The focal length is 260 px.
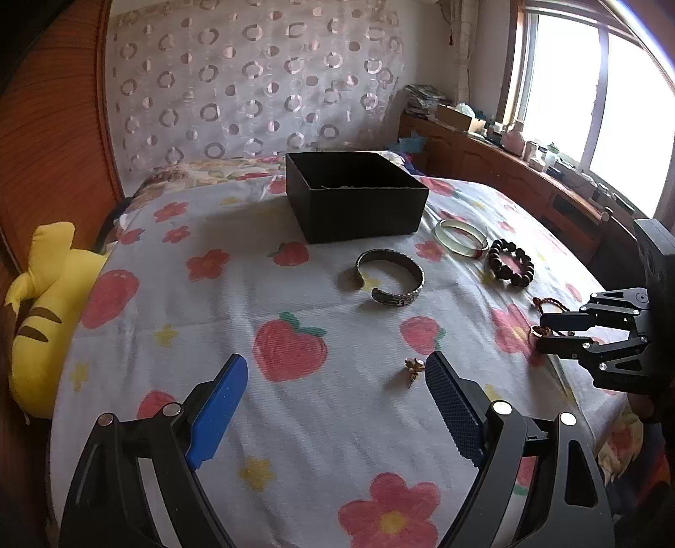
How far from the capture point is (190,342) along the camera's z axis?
0.521 ft

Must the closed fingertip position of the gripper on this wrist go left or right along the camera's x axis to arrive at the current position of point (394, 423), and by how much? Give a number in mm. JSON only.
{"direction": "right", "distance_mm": 34}

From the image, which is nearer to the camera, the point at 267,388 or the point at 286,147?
the point at 267,388

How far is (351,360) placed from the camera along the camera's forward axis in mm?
163

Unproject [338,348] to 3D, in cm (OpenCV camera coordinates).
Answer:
(0.1, 4.1, 16.8)

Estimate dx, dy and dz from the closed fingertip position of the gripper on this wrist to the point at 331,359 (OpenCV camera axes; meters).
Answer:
(-0.003, 0.012, 0.032)

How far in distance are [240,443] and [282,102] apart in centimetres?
210.9

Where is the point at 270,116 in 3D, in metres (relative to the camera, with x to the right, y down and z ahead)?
(-0.510, -1.296, 1.624)

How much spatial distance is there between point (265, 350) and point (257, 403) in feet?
0.122

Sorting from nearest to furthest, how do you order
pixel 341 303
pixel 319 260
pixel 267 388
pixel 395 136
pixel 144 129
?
pixel 267 388 < pixel 341 303 < pixel 319 260 < pixel 144 129 < pixel 395 136

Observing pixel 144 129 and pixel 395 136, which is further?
pixel 395 136

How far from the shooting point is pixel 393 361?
16.4 cm

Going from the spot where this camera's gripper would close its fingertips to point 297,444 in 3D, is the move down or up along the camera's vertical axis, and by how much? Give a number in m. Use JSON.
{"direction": "down", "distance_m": 0.050}

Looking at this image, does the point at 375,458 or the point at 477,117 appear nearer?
the point at 375,458

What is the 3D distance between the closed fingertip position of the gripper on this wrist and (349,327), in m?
0.052

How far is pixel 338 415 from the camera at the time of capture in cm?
13.5

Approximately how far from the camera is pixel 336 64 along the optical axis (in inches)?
56.74

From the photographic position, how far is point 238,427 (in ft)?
0.404

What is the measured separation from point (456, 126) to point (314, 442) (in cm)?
200.4

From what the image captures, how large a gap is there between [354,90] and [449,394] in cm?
223.1

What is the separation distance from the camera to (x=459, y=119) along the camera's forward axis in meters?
1.401

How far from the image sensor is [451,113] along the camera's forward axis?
143.4 cm

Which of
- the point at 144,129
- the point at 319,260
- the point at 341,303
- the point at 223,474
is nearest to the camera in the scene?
the point at 223,474

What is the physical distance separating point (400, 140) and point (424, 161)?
0.855ft

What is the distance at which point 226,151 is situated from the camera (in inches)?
66.62

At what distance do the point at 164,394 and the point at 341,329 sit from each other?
130 millimetres

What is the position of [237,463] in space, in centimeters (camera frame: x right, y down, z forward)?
(-5.3, 9.4, 10.8)
